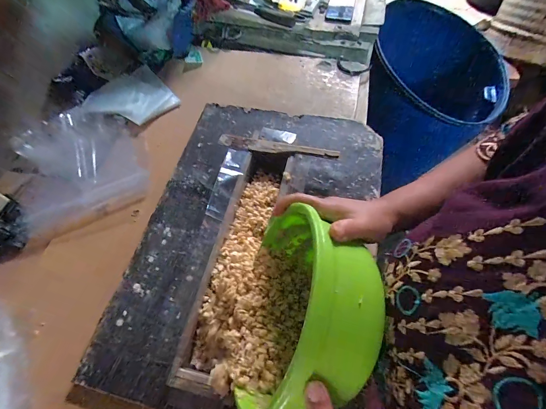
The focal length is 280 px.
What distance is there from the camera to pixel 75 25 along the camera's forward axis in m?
0.67

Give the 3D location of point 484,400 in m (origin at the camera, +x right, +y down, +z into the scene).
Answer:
(0.124, 0.115, 0.166)

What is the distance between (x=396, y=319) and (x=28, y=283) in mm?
558

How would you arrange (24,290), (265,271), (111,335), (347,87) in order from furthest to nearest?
(347,87) → (24,290) → (111,335) → (265,271)

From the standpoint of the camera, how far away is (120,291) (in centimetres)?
44.0

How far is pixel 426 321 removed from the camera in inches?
8.23

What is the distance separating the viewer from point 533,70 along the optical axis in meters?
1.58

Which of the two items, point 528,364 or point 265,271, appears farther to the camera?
point 265,271

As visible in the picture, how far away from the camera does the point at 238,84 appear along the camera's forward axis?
711 millimetres

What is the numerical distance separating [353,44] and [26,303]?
35.32 inches

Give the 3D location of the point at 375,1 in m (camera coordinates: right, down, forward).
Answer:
(0.318, -0.630, 0.880)

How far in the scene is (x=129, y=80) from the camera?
2.417 feet

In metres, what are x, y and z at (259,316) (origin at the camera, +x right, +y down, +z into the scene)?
(-0.017, 0.135, 0.344)

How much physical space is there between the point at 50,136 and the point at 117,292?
439 millimetres

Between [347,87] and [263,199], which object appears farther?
[347,87]

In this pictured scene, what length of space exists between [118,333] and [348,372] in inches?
13.41

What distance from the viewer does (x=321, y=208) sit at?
312 mm

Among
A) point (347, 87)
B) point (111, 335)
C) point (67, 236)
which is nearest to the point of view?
point (111, 335)

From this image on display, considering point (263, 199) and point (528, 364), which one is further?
point (263, 199)

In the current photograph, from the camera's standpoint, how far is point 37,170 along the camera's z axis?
59.9 centimetres

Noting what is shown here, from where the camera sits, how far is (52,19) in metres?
0.63

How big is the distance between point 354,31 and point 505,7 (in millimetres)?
1353

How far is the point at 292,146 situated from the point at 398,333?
1.186 ft
